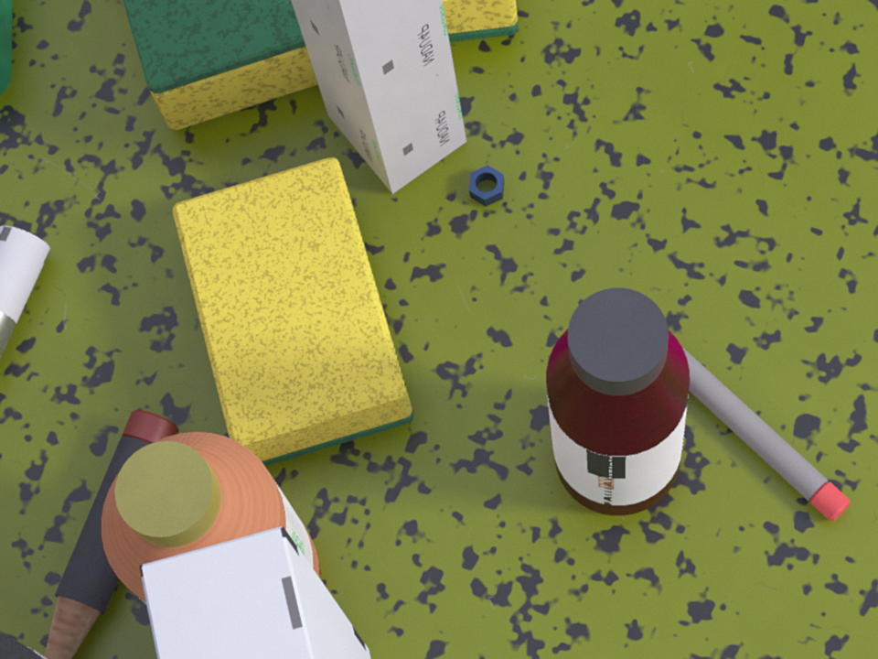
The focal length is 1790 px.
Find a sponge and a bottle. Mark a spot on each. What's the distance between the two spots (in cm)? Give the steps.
Sponge: pixel (292, 313), depth: about 65.0 cm
Bottle: pixel (617, 403), depth: about 54.9 cm
Offset in the image plane: about 11.2 cm
Depth offset = 65.0 - 54.9 = 10.1 cm
Total distance = sqrt(offset in the image plane^2 + depth offset^2) = sqrt(11.2^2 + 10.1^2) = 15.1 cm
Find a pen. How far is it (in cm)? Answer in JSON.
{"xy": [765, 441], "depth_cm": 64.0}
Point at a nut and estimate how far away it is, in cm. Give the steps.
Pixel: (487, 176)
Opposite edges: (485, 206), (488, 165)
Apparent size = sqrt((488 - 485)^2 + (206 - 165)^2) = 41 px
Physical size: about 1.6 cm
Depth = focal length * physical size / apparent size = 1790 * 1.6 / 41 = 69.9 cm
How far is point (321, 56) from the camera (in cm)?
64.7
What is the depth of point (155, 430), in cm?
65.5
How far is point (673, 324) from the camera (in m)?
0.670
